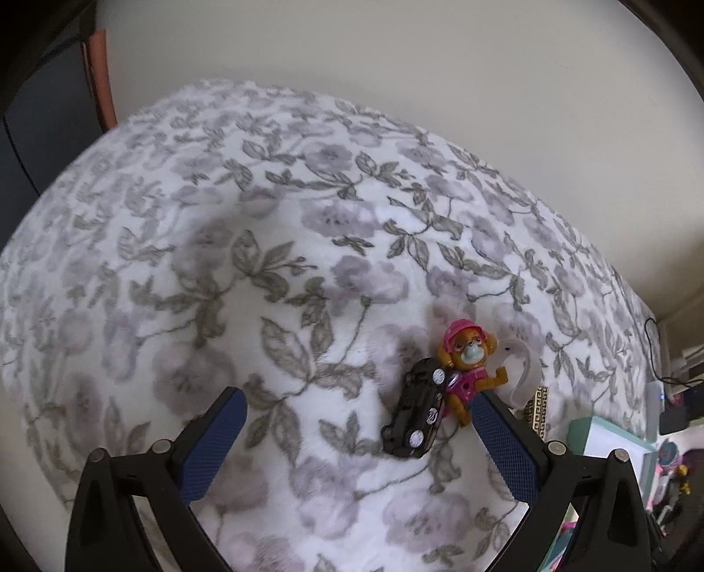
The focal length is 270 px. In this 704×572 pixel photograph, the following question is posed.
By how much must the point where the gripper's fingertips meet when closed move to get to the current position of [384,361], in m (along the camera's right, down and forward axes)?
(0.022, 0.005, 0.071)

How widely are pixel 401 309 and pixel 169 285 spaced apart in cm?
20.1

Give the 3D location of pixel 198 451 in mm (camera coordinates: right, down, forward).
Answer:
(-49, 44, 65)

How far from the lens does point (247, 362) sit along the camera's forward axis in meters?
0.182

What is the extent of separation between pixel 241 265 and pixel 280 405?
12.0cm

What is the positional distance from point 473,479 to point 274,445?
6.11 inches

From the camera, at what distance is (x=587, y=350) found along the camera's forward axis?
241 millimetres

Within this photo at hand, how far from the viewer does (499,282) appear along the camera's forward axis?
253mm

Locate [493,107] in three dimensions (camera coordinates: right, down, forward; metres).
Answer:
(0.216, -0.319, 0.299)

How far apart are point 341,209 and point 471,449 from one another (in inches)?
9.49

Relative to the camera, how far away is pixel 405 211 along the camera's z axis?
26.3cm

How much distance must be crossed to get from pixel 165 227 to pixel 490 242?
1.135 feet

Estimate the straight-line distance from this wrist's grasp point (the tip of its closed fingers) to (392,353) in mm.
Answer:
79

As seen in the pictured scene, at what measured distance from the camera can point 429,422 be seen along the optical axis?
0.159 m

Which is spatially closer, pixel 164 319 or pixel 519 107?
pixel 164 319

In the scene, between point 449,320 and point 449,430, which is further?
point 449,320

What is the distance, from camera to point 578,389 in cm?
22.1

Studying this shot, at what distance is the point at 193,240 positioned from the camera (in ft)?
0.700

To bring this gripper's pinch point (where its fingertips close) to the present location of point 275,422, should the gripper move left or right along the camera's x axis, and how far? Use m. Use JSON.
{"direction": "left", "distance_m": 0.055}

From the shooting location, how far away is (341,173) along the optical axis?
283 mm

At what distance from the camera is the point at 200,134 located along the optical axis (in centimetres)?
28.9

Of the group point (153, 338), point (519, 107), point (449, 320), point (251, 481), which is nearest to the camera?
point (251, 481)

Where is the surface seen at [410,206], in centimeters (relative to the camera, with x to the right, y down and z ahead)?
(5.9, -11.2, 27.6)

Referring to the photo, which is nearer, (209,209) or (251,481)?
(251,481)

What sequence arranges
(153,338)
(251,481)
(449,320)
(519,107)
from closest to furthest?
(251,481), (153,338), (449,320), (519,107)

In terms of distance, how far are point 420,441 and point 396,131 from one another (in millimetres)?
408

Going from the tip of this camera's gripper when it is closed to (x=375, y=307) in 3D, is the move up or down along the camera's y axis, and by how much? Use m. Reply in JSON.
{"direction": "up", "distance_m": 0.036}
